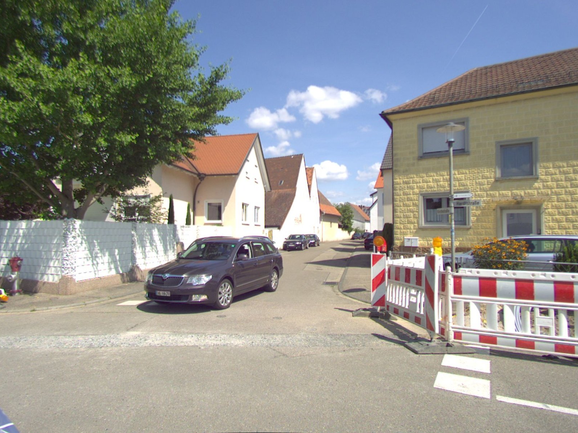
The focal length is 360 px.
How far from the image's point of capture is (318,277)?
14251 millimetres

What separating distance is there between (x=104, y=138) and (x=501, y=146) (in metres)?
14.0

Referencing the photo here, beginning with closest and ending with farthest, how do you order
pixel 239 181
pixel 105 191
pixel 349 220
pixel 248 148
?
pixel 105 191 < pixel 239 181 < pixel 248 148 < pixel 349 220

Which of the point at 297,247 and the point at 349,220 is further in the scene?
the point at 349,220

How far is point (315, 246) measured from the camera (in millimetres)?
39827

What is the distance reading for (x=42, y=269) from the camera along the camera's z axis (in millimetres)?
9289

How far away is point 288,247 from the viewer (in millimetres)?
31225

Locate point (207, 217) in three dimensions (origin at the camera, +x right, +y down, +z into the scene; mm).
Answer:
(-5187, 66, 22388)

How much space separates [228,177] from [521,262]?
16732 mm

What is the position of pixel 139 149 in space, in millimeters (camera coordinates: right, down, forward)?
(-4572, -1995, 10679)

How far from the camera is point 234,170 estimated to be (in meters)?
21.9

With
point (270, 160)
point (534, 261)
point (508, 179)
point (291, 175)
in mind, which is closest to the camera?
point (534, 261)

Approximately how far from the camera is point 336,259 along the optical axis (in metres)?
24.3

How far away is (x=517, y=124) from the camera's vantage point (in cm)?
1415

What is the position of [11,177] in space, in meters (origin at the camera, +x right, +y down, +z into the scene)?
(-8.12, -1.12, 9.97)

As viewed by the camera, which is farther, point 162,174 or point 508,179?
point 162,174

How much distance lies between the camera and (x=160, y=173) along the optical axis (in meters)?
18.6

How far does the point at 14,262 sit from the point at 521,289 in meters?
10.7

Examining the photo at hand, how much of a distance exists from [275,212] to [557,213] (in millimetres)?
25581

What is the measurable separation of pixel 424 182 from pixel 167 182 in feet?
41.9

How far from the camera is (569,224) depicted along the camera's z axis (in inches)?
525

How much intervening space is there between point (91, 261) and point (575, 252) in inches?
462

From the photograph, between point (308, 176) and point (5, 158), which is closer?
point (5, 158)
